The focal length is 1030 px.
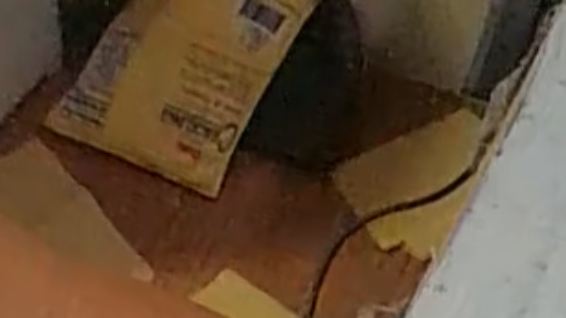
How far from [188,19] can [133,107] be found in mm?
164

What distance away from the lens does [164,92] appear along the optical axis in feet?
4.93

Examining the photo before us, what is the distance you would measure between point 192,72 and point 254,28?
4.58 inches

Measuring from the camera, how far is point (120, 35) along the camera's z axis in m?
1.52

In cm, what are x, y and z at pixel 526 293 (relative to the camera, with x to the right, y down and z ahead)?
(11.3, 6.2, 48.0)

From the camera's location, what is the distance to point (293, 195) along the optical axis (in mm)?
1453

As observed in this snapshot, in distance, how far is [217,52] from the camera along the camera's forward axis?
1.55 metres

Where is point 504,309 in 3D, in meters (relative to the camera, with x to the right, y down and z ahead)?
(0.101, 0.069, 0.474)

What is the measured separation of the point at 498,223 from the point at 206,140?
966 millimetres

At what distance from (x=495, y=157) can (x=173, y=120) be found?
0.98 meters

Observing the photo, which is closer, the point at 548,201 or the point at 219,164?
the point at 548,201

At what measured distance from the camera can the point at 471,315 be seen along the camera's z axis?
18.67 inches

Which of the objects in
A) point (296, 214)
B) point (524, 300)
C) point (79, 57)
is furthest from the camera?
point (79, 57)

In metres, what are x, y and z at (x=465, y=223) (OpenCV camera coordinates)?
(0.089, 0.031, 0.503)

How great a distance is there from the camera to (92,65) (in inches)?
60.43

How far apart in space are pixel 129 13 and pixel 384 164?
481 millimetres

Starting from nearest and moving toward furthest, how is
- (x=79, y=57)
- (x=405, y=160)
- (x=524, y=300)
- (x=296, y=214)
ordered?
(x=524, y=300), (x=405, y=160), (x=296, y=214), (x=79, y=57)

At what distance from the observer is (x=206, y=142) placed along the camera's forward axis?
4.740 ft

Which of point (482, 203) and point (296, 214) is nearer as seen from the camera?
point (482, 203)

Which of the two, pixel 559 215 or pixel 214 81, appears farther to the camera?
pixel 214 81

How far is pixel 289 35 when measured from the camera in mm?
1546

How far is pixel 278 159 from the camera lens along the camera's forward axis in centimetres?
141.3

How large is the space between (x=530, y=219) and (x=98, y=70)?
1.11 metres
